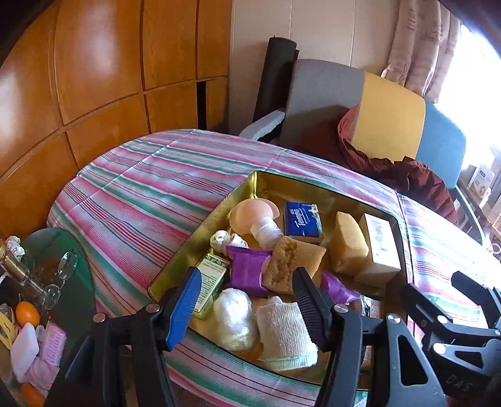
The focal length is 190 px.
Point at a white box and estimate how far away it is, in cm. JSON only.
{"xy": [380, 244], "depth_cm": 21.3}
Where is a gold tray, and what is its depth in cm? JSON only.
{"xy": [175, 266], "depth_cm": 20.3}
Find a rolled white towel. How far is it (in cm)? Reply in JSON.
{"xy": [286, 330], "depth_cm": 15.2}
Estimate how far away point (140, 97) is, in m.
0.60
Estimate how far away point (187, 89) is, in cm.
83.2
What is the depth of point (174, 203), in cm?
33.8
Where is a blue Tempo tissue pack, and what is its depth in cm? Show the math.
Location: (302, 218)
Opposite edges: (283, 221), (321, 223)
Apparent size = sqrt((321 - 283)**2 + (223 - 221)**2) = 38 px
Actual size ~ 5.6 cm
Distance = focal length * actual size / apparent size = 190 * 5.6 / 38 = 28.0 cm
